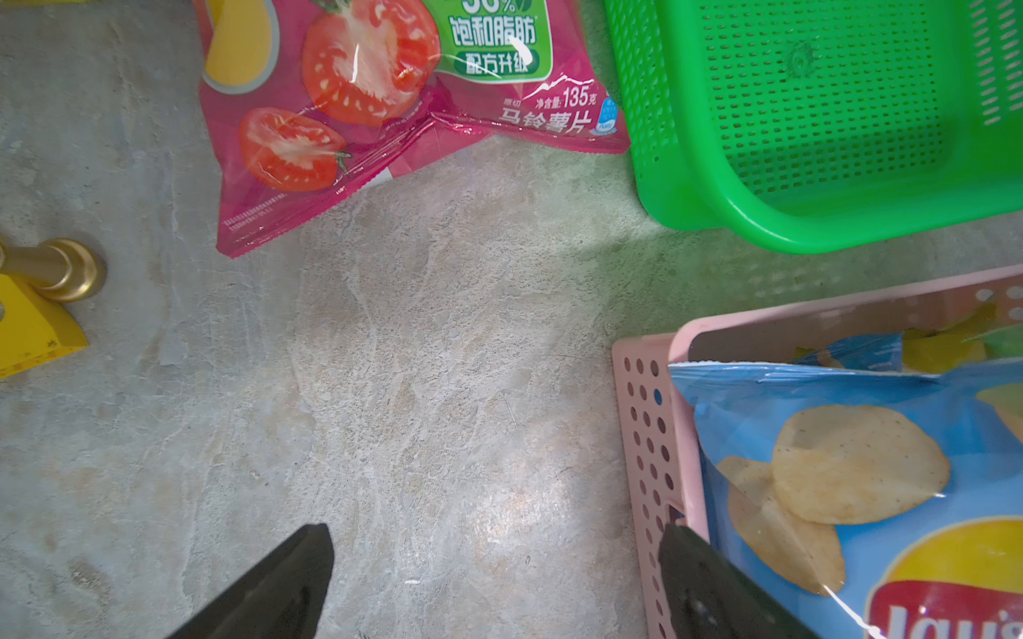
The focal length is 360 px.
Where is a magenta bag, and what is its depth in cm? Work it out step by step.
Location: (346, 91)
Opposite edges: (209, 129), (600, 84)
Size in pixels = √((600 − 209)² + (129 − 84)²) = 394 px
Physical size ≈ 16.6 cm
Depth = focal length × physical size / size in pixels = 360 × 16.6 / 394 = 15.2 cm
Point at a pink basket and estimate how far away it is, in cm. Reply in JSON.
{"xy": [655, 467], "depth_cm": 20.1}
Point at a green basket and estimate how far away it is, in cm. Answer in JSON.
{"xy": [826, 123], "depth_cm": 28.0}
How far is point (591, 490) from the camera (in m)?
0.243
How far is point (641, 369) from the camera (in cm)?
20.0
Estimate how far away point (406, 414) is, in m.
0.221
